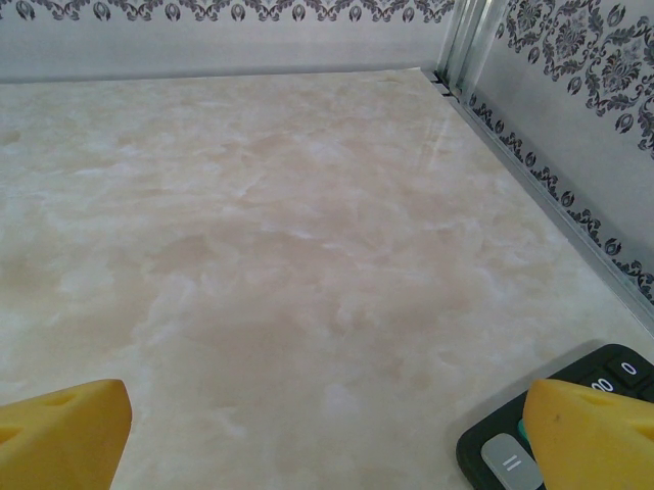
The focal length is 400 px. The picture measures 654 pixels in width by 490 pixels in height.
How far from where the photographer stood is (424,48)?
454 mm

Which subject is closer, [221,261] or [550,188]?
[221,261]

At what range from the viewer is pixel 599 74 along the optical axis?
0.320 meters

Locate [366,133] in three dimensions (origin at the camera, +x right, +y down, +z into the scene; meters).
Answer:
(0.033, -0.099, 0.342)

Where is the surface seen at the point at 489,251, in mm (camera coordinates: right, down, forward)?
(107, 1, 262)

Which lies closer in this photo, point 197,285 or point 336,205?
point 197,285

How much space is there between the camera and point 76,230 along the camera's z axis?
240 millimetres

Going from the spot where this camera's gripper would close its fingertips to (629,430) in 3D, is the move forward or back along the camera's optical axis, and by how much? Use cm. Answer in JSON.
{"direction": "back", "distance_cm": 2.6}

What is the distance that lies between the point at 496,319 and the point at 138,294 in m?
0.198

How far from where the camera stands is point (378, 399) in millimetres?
190

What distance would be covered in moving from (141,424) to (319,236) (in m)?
0.141

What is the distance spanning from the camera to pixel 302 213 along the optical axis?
0.883 ft

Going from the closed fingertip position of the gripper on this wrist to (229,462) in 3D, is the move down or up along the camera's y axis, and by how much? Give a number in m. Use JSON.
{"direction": "down", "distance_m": 0.054}

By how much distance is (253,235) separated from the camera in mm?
251

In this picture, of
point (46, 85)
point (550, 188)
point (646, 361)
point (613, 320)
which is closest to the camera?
point (646, 361)

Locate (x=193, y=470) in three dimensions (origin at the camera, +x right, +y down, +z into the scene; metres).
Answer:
(-0.054, 0.090, 0.163)

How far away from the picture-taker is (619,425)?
0.226ft

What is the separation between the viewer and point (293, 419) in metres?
0.180

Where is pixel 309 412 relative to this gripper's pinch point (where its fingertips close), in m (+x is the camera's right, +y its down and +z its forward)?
(-0.009, 0.039, 0.089)

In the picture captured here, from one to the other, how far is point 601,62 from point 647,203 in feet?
0.388

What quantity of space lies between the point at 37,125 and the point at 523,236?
1.208 feet

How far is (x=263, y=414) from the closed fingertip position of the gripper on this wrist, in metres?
0.099

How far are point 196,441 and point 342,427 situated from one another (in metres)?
0.063

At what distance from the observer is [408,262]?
24.9 cm

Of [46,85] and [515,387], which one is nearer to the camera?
[515,387]

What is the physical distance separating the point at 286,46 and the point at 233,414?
0.367m

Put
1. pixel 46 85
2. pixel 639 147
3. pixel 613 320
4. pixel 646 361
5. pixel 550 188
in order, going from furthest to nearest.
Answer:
pixel 550 188, pixel 46 85, pixel 639 147, pixel 613 320, pixel 646 361
